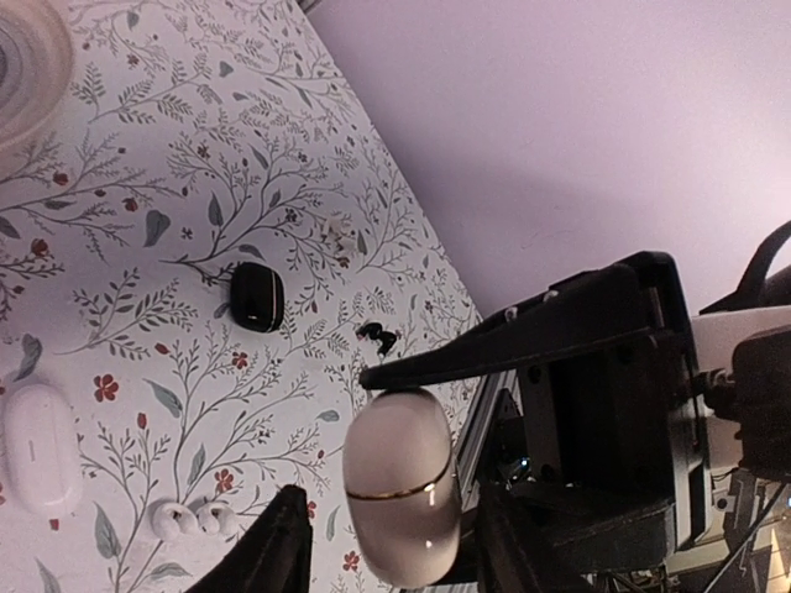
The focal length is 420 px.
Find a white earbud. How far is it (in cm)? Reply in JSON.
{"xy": [218, 518], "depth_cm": 21.9}
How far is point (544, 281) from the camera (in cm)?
67.9
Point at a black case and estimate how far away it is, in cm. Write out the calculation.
Position in the image: (256, 284)
Endpoints: (257, 264), (257, 331)
Size in the image = 331 - 264 = 67 px
Actual size ≈ 5.1 cm
Distance = focal length × actual size / size in the image = 420 × 5.1 / 67 = 32.0 cm
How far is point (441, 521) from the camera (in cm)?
7.9
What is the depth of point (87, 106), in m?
0.239
